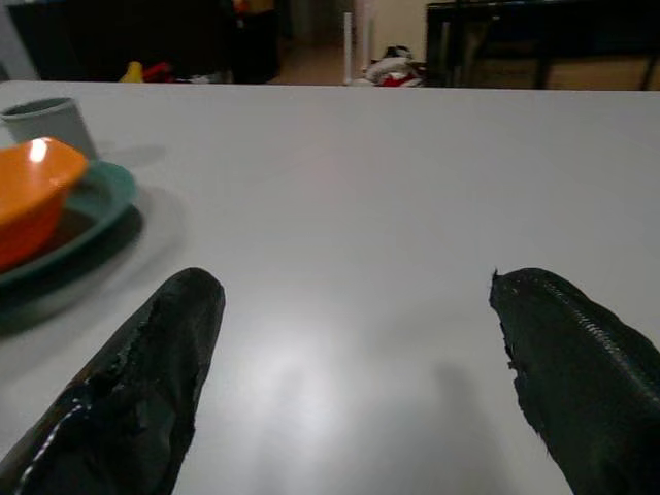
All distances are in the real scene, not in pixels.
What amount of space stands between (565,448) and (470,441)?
3.49 inches

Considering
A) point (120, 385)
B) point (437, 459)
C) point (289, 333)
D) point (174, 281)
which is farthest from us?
point (289, 333)

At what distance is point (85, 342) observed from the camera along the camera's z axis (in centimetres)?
21.6

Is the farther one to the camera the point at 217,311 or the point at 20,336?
the point at 20,336

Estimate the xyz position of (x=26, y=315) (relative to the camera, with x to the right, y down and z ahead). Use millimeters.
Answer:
(-174, 41, 238)

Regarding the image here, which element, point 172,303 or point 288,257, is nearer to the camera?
point 172,303

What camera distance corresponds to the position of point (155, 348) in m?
0.070

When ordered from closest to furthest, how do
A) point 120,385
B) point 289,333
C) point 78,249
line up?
point 120,385 < point 289,333 < point 78,249

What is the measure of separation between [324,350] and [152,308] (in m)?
0.134

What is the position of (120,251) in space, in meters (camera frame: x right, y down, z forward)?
(-0.143, 0.005, 0.283)

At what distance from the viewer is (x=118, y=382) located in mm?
62

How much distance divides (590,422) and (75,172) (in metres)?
0.311

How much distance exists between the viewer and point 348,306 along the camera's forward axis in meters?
0.222

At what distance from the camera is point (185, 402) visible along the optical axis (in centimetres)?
7.6

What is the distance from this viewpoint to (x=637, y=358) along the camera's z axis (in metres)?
0.065

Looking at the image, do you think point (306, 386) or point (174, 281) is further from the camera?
point (306, 386)

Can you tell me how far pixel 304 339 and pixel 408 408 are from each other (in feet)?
0.200

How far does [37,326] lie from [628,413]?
26.7 centimetres

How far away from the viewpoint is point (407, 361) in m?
0.189

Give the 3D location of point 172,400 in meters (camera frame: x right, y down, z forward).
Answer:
(-0.027, 0.027, 0.073)

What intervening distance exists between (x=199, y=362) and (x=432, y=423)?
11.3 cm

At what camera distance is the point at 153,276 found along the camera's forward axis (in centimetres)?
25.7

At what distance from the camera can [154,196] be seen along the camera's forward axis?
355mm
